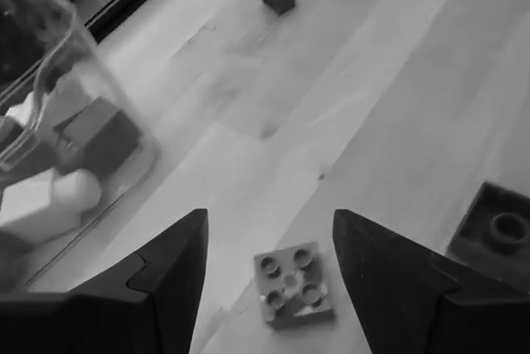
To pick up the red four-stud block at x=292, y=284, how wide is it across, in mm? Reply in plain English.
32 mm wide.
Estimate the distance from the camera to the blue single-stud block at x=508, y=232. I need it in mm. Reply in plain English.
I'd estimate 142 mm.
